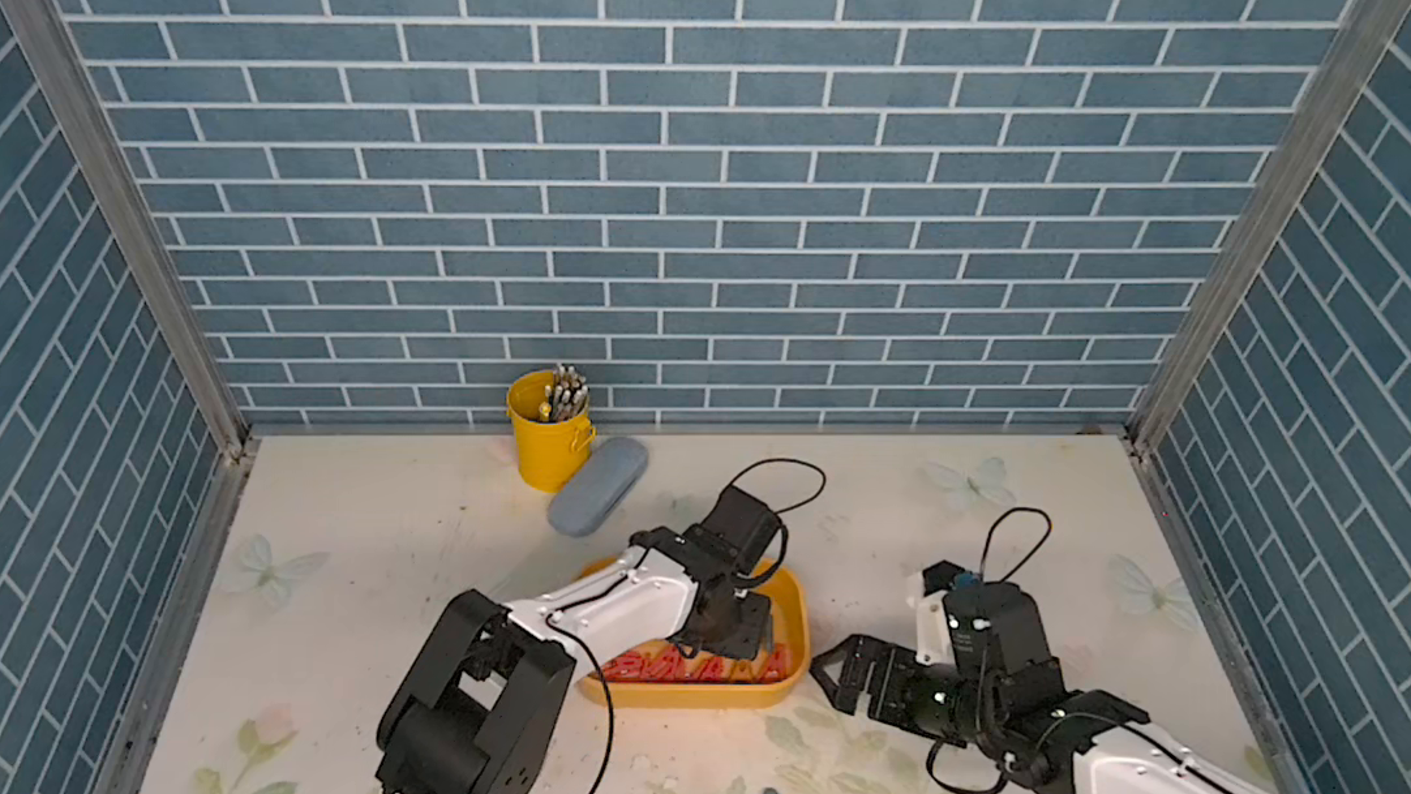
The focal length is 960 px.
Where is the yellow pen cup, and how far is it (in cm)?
(554, 433), 110.4 cm
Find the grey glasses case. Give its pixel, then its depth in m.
(594, 493), 1.122 m
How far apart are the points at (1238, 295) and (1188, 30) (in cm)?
32.6
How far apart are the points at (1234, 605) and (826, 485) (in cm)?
55.1
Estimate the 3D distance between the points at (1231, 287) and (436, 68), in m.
0.895
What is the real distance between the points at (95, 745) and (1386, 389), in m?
1.285
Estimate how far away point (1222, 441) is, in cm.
112.4
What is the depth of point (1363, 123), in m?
0.901
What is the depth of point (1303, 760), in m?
0.992
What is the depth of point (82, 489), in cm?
94.8
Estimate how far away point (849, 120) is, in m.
0.950
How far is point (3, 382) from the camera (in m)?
0.826
